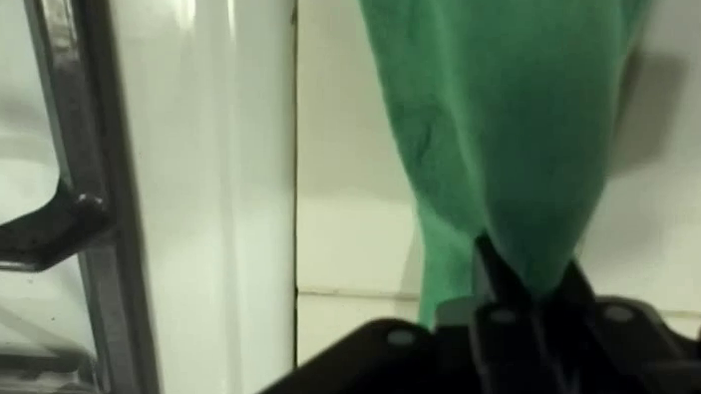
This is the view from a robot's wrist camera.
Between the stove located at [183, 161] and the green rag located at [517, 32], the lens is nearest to the green rag.
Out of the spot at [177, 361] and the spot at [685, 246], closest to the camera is the spot at [685, 246].
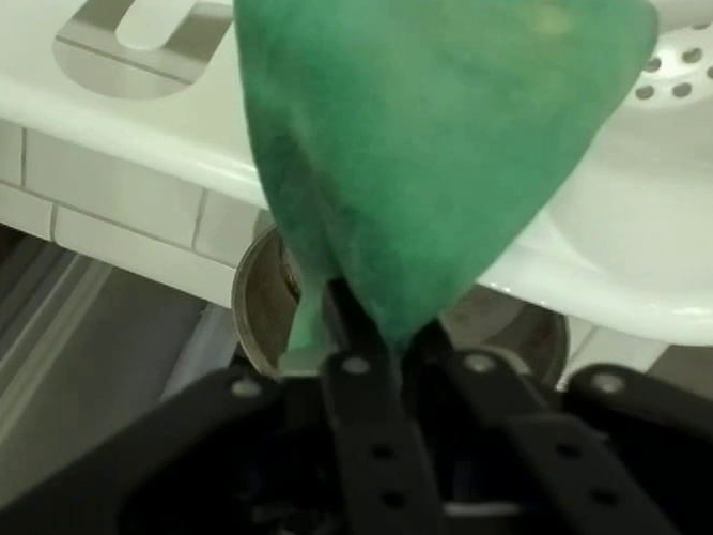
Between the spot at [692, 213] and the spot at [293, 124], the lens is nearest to the spot at [293, 124].
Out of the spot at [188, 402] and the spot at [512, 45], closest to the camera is the spot at [188, 402].
